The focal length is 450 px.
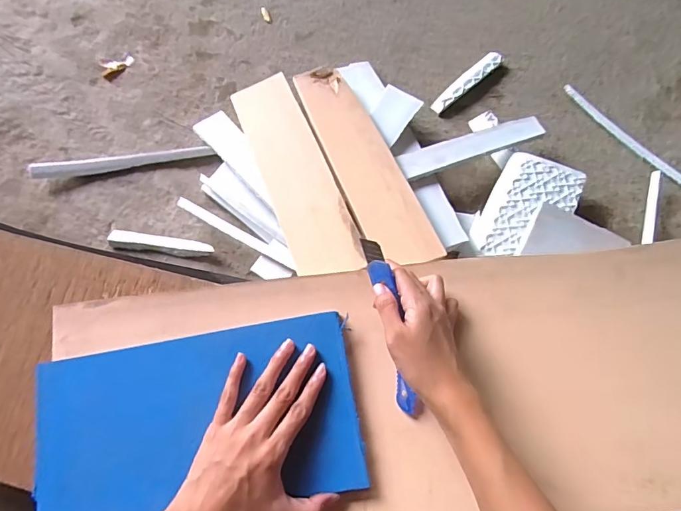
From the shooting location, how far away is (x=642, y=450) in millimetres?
391

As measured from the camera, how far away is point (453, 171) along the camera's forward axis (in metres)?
0.567

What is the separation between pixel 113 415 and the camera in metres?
0.417

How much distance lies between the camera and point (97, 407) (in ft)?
1.366

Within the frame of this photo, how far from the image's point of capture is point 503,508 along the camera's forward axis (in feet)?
0.981

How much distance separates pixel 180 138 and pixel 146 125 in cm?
5.0

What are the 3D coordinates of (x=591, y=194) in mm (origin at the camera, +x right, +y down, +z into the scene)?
(305, -75, 554)

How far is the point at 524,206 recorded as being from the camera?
51.3 cm

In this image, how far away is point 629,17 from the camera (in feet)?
2.049

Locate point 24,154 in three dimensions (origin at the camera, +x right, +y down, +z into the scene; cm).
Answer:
(-41.4, -13.2, 58.8)

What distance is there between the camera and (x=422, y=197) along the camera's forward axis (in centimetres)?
51.6

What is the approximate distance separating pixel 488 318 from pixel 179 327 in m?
0.299

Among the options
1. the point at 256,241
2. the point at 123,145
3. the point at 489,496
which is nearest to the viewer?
the point at 489,496

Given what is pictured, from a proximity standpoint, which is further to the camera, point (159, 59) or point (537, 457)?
point (159, 59)

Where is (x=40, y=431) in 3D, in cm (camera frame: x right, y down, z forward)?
(-26.8, 15.7, 40.4)

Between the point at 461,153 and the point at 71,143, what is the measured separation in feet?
1.631

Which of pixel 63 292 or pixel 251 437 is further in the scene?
pixel 63 292

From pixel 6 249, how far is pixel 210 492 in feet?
1.115

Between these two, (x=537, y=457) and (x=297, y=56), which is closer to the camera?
(x=537, y=457)

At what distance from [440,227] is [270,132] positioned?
225 millimetres

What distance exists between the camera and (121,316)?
1.458 feet

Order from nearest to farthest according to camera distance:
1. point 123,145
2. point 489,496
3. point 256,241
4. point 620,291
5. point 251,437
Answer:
point 489,496 < point 251,437 < point 620,291 < point 256,241 < point 123,145

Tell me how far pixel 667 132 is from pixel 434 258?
0.376 metres
